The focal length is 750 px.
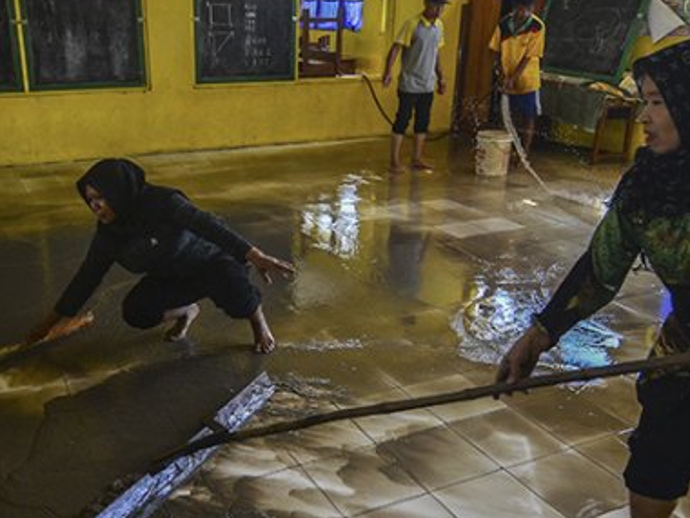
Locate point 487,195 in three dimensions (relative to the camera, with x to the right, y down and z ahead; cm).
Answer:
(142, -64, 779)

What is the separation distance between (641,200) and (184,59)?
25.4ft

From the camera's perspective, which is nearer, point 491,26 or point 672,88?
point 672,88

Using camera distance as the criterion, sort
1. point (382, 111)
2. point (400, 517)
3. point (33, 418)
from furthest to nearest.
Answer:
point (382, 111) → point (33, 418) → point (400, 517)

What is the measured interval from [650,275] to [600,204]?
2006 millimetres

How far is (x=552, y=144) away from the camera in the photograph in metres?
10.4

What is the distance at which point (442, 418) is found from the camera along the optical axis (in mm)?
3524

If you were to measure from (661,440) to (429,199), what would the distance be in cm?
540

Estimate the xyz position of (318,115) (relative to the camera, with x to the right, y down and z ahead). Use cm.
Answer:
(-37, -192, 1015)

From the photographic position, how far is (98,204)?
11.4ft

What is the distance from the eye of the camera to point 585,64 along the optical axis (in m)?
9.44

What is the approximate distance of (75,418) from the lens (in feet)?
11.2

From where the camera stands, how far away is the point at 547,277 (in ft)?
18.3

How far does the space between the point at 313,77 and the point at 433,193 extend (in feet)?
11.1

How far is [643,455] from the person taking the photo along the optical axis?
233 centimetres

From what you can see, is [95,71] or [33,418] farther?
[95,71]

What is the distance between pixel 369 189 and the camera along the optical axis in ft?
25.8

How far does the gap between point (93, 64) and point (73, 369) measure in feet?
18.7

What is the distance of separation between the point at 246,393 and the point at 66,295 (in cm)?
109

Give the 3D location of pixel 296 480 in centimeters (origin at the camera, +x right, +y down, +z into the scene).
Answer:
(-20, 90, 302)

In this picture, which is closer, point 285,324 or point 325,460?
point 325,460

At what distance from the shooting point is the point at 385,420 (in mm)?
3484

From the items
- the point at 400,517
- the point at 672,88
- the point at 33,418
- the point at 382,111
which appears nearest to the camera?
the point at 672,88
